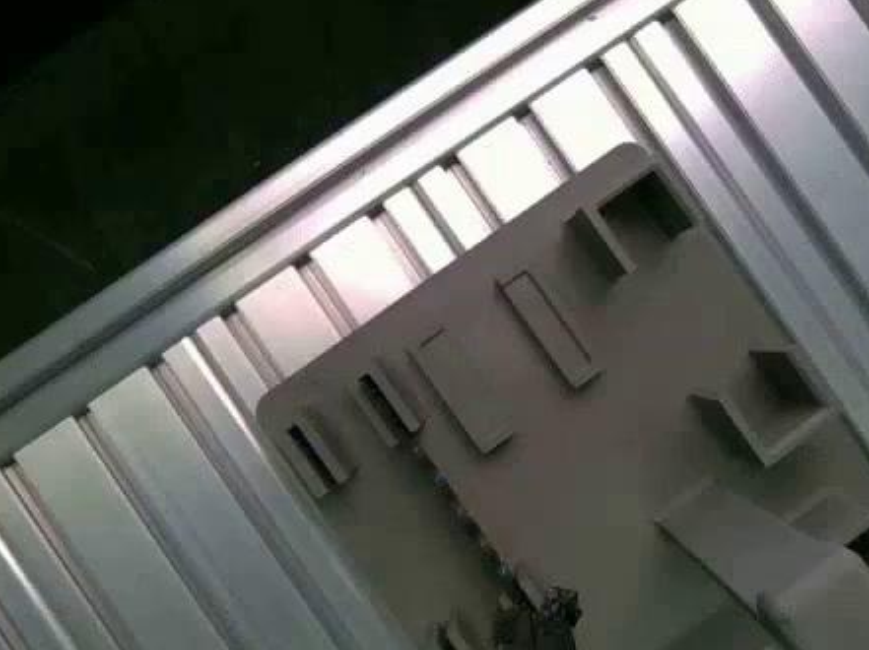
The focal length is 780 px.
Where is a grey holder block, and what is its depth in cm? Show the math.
Position in the image: (763, 414)
Endpoints: (721, 438), (805, 376)
Apparent span = √((805 - 721)² + (438 - 376)²) = 104 px
Real span ≈ 4.4 cm
Depth = focal length × real span / apparent span = 780 × 4.4 / 104 = 33.0 cm
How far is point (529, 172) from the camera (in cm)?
35.0
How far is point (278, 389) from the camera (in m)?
0.336
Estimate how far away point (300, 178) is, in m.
0.352
